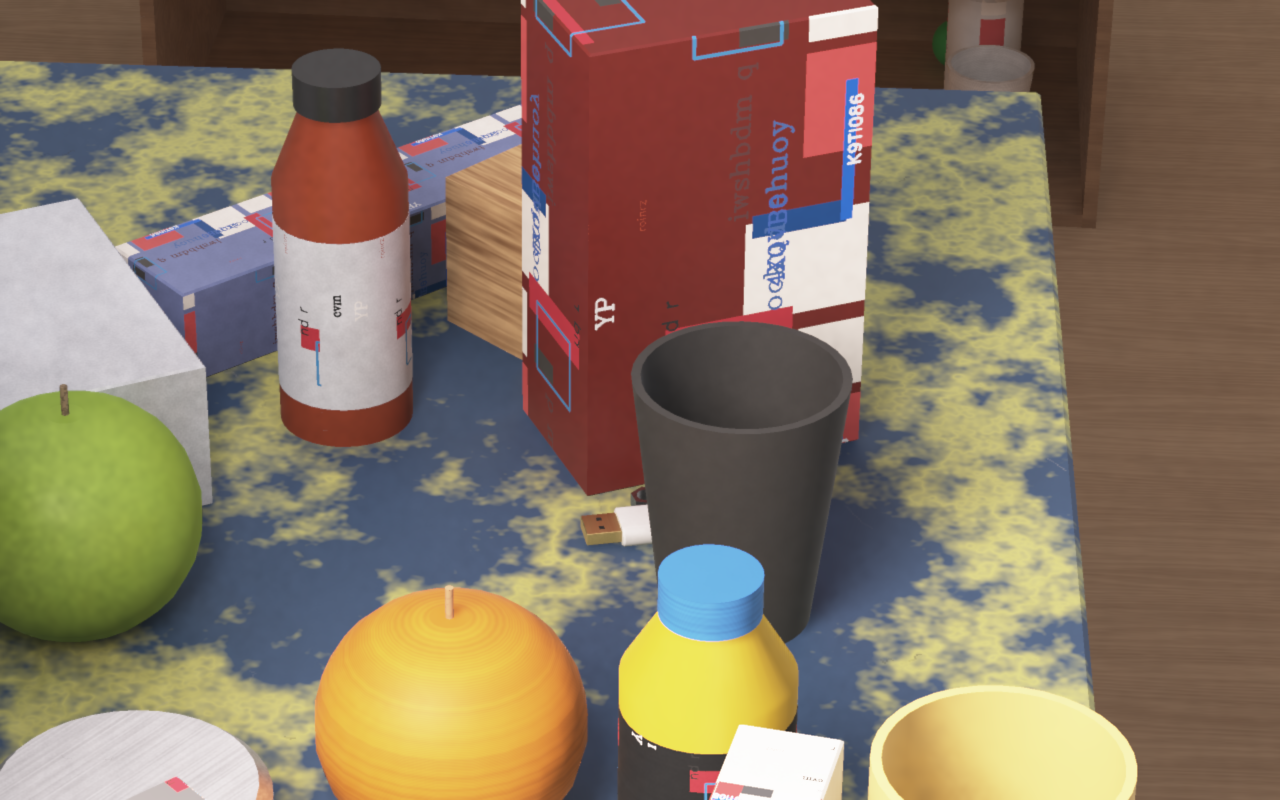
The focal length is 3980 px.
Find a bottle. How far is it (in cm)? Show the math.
Location: (700, 676)
Edge pixels: (619, 671), (798, 673)
Size in pixels = sqrt((798 - 619)^2 + (673 - 671)^2) = 179 px
True size ≈ 5.1 cm
Depth = focal length * true size / size in pixels = 3980 * 5.1 / 179 = 113.4 cm
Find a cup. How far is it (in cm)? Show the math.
Location: (744, 469)
Edge pixels: (642, 458), (831, 492)
Size in pixels = sqrt((831 - 642)^2 + (492 - 458)^2) = 192 px
True size ≈ 6.1 cm
Depth = focal length * true size / size in pixels = 3980 * 6.1 / 192 = 126.4 cm
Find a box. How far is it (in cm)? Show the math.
Location: (684, 195)
Edge pixels: (522, 248), (866, 248)
Size in pixels = 866 - 522 = 344 px
True size ≈ 11.8 cm
Depth = focal length * true size / size in pixels = 3980 * 11.8 / 344 = 136.5 cm
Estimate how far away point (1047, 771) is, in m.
1.14
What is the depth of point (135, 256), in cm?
142.9
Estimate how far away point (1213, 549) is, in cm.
275.6
